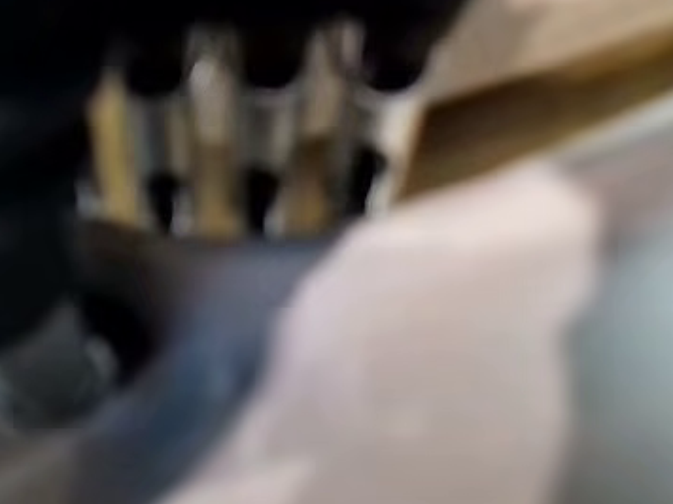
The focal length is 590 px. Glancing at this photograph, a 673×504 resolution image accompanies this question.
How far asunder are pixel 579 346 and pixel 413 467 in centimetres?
3.0

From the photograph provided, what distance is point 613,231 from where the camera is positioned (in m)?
0.107

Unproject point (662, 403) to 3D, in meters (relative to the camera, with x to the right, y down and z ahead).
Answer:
(0.040, 0.019, 0.082)

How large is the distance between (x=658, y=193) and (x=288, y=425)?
0.071m

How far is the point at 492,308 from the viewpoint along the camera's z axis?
103 millimetres

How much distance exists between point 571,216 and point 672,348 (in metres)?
0.031

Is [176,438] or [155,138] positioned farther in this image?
[155,138]

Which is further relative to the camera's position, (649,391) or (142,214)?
(142,214)

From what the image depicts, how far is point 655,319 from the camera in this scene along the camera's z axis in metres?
0.093

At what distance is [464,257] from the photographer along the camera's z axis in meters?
0.113

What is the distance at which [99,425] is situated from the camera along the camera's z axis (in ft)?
0.400

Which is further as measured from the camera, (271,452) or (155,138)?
(155,138)

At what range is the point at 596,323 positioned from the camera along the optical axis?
95 mm

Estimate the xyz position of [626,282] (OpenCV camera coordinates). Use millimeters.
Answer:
(42, 5, 99)

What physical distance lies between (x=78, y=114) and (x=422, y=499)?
0.067 meters

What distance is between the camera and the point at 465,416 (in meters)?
0.091

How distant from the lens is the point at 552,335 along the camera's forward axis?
0.096 metres

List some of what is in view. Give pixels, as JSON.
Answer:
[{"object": "pale slipper", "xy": [407, 448]}]
